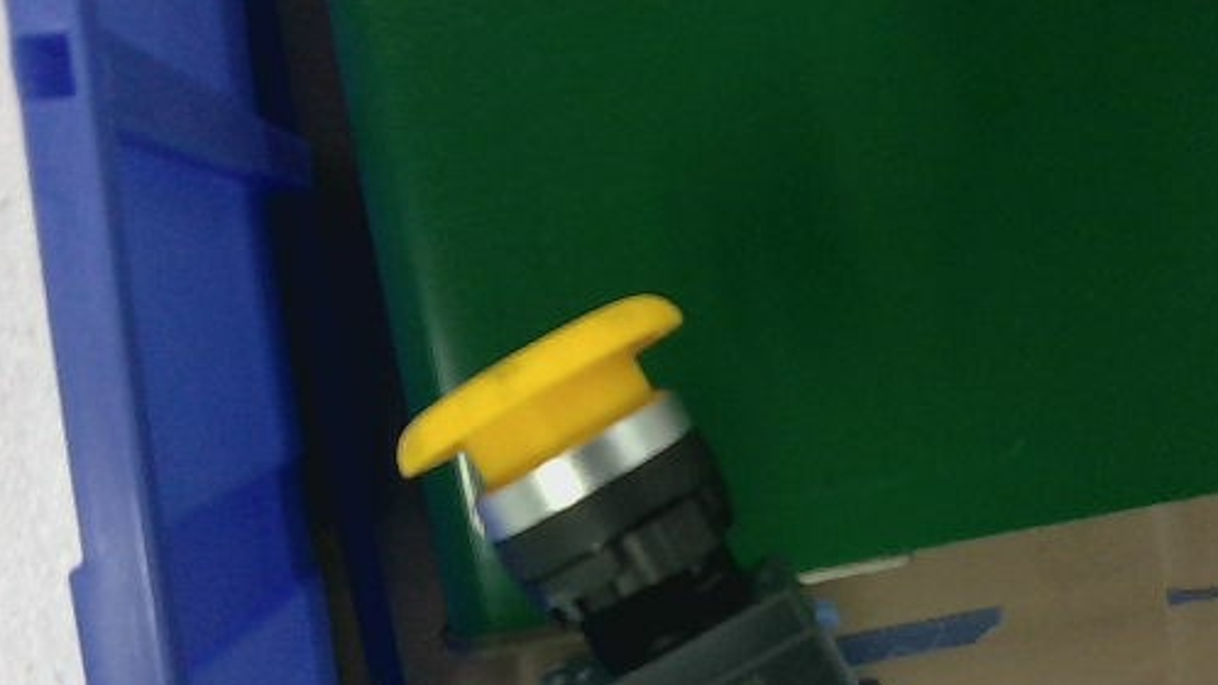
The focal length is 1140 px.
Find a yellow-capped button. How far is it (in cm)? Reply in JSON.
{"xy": [575, 382], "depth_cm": 13.9}
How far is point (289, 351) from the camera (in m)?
0.309
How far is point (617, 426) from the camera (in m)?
0.139
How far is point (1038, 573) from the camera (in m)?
0.351
